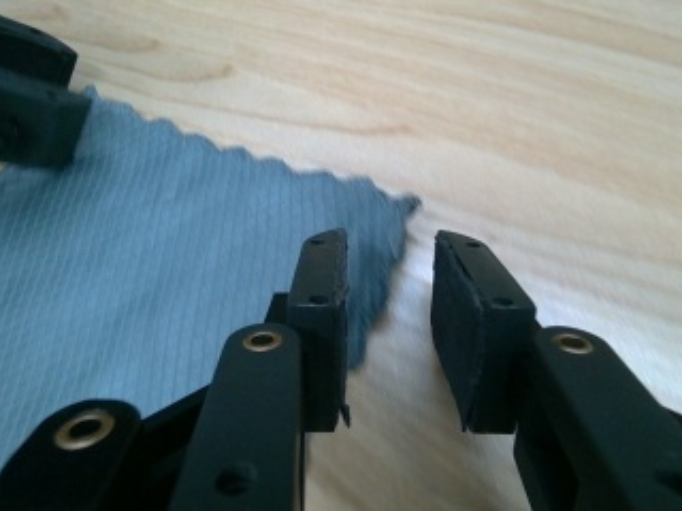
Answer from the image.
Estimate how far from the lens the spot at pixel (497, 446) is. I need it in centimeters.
Approximately 9.7 cm
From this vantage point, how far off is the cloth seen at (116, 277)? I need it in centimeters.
Approximately 12.5 cm
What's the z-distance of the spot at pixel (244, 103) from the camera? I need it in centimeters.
Approximately 14.9 cm
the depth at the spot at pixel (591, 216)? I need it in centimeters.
Approximately 11.9 cm
